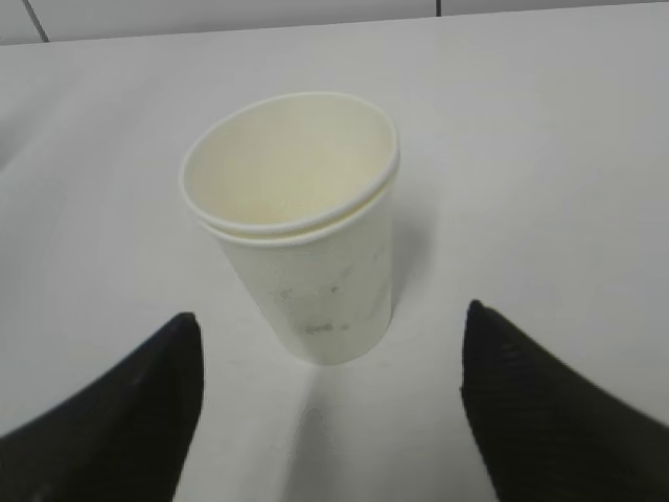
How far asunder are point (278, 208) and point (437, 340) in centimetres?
8.4

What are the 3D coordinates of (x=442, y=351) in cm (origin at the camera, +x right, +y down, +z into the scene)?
(4.2, 4.8, 20.5)

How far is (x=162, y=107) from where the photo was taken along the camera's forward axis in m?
0.396

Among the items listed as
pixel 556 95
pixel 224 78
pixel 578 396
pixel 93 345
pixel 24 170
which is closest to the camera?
pixel 578 396

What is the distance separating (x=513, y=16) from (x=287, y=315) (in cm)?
34.1

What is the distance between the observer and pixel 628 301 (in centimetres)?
20.7

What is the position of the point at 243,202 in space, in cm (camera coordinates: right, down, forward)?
(-3.6, -1.1, 19.5)

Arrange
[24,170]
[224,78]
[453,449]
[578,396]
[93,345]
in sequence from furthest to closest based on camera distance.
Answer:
[224,78], [24,170], [93,345], [453,449], [578,396]

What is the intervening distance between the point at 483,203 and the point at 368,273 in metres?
0.110

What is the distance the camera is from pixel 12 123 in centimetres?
41.9

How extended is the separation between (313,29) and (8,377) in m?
0.354

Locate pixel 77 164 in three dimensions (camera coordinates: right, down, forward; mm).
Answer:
(-178, -46, 355)

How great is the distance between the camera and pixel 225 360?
8.63 inches

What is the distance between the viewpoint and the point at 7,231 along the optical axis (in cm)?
31.3

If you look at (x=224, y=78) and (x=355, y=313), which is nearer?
(x=355, y=313)

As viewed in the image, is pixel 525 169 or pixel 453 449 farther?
pixel 525 169

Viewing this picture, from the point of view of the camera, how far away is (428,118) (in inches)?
12.83

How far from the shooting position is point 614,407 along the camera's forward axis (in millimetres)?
77

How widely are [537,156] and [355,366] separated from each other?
15.8 centimetres

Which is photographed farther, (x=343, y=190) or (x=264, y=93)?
(x=264, y=93)

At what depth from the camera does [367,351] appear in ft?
0.693

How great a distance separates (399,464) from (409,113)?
223 millimetres

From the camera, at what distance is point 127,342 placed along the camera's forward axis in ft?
0.773
